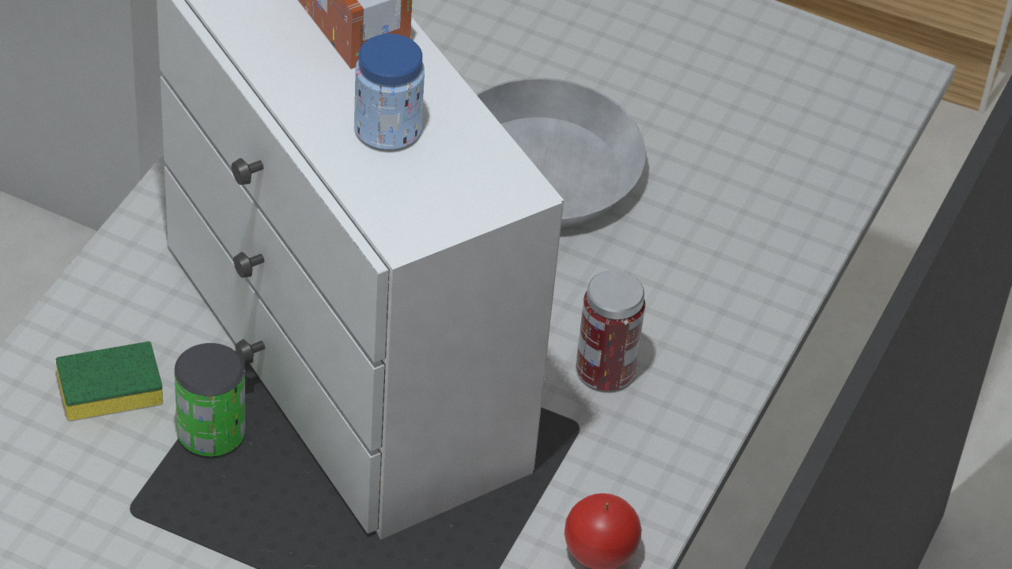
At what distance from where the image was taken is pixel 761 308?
308.7 cm

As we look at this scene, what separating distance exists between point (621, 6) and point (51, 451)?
39.19 inches

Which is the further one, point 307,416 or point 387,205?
point 307,416

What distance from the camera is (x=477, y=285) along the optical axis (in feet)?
8.556

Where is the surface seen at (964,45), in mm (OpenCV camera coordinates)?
(802, -419, 4685)

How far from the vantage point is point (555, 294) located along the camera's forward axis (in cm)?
308.2

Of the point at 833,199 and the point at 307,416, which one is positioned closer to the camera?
the point at 307,416

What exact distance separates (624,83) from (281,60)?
2.399ft

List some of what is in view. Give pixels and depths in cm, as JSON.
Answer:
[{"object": "jar", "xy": [610, 330], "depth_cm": 290.7}]

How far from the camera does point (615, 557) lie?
277.7 centimetres

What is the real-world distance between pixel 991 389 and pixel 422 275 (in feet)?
5.997

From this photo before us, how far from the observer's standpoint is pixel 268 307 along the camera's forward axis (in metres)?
2.843

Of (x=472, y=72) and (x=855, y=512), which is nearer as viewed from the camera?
(x=855, y=512)

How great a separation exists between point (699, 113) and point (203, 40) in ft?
2.607

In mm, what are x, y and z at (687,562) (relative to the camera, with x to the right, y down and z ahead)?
(265, 405, 3901)

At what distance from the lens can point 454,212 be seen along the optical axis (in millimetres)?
2572

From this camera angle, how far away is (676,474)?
2.913m

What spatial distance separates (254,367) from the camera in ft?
9.708
